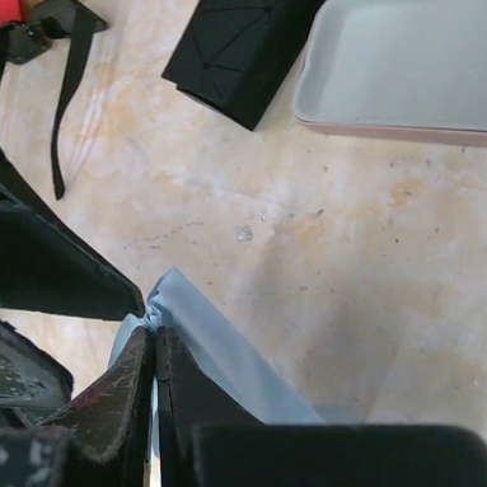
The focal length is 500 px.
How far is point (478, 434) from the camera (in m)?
0.184
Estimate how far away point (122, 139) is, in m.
0.364
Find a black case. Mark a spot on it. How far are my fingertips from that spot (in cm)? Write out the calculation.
Where the fingertips would meet: at (160, 336), depth ≈ 14.9 cm
Black case: at (244, 36), depth ≈ 25.1 cm
Forward = object depth - fingertip depth = 25.1 - 14.9 = 10.2 cm
Right of the fingertips ≈ 4.0 cm
Down from the fingertips ≈ -13.8 cm
Straight-line distance = sqrt(forward^2 + right^2 + down^2) = sqrt(10.2^2 + 4.0^2 + (-13.8)^2) = 17.6 cm
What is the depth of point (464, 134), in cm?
20.5
